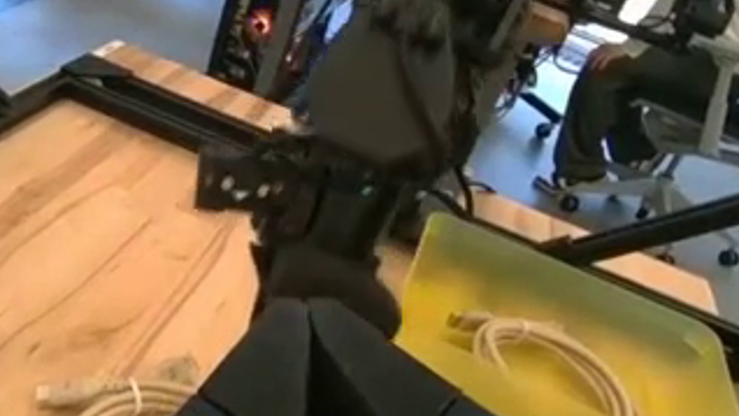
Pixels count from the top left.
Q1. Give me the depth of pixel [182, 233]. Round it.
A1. 25 in.

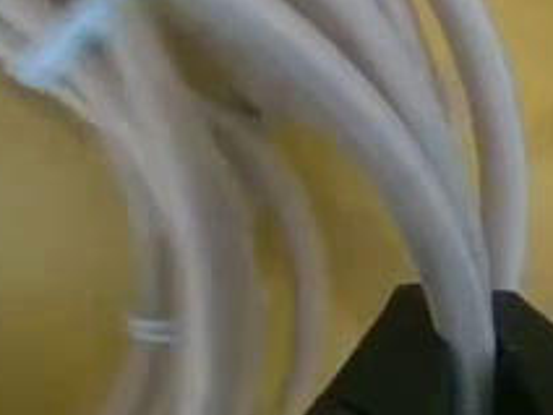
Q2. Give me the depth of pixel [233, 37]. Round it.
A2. 3 in.

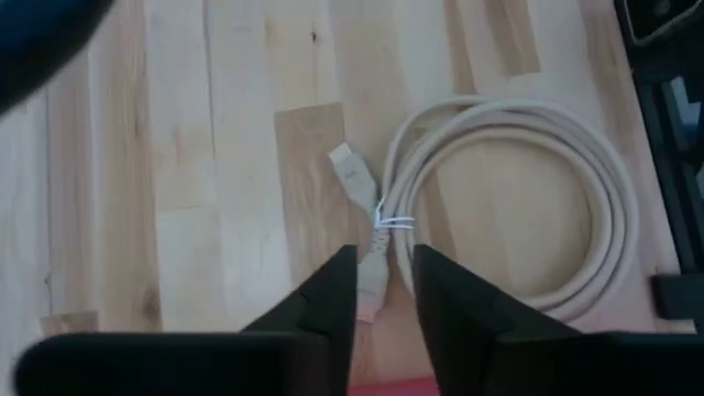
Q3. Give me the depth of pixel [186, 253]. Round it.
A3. 9 in.

